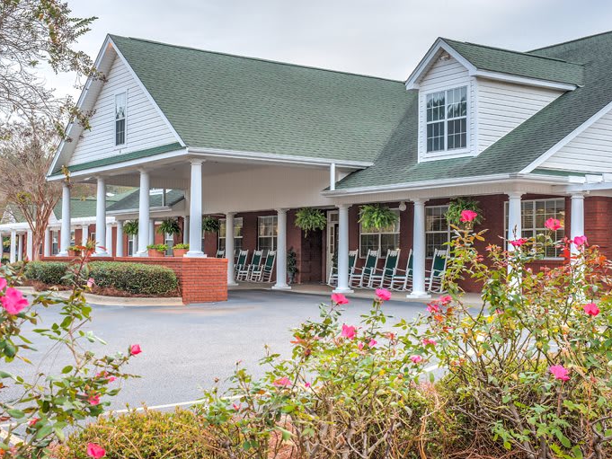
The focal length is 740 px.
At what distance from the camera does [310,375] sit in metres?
7.79

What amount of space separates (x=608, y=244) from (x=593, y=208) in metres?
0.96

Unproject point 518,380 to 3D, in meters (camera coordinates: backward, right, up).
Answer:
(-4.87, 1.39, -0.98)

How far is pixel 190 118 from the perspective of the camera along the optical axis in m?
20.1

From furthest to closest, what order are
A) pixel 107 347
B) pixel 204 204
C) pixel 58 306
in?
pixel 204 204 → pixel 58 306 → pixel 107 347

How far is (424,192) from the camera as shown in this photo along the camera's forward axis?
18.9 metres

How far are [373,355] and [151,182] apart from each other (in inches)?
989

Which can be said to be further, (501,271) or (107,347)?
(107,347)

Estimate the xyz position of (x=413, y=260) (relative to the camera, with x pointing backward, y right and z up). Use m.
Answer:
(-19.45, 2.82, -0.80)

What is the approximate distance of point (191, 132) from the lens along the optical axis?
63.2ft

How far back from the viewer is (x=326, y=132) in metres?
22.8

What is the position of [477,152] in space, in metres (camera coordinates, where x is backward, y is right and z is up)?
(-18.91, 4.35, 1.96)

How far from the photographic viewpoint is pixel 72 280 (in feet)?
12.0

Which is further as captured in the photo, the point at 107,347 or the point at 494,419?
the point at 107,347

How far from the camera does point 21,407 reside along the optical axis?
699cm

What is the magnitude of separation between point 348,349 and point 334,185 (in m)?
17.3

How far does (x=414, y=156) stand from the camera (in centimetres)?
2116

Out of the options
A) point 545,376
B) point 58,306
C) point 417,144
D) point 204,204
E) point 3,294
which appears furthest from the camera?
point 204,204

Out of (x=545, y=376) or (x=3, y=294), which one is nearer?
(x=3, y=294)

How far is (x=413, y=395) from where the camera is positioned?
489cm

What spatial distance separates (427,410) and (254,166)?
20.8 meters

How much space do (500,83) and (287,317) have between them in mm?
8649

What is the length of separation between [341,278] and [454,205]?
401 centimetres
